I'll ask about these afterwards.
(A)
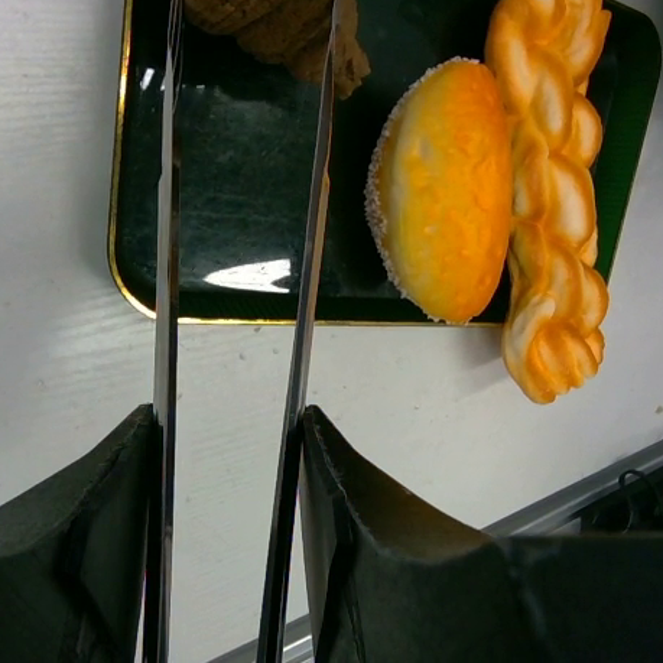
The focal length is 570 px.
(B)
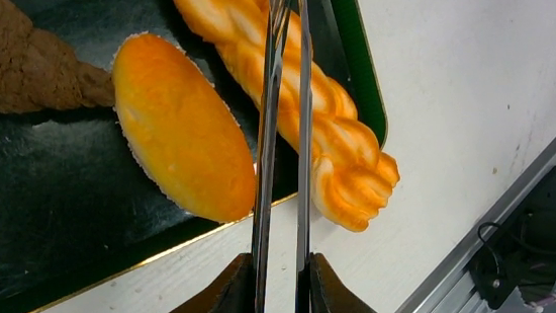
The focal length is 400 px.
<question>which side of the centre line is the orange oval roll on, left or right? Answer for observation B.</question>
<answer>left</answer>
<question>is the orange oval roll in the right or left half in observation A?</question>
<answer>right</answer>
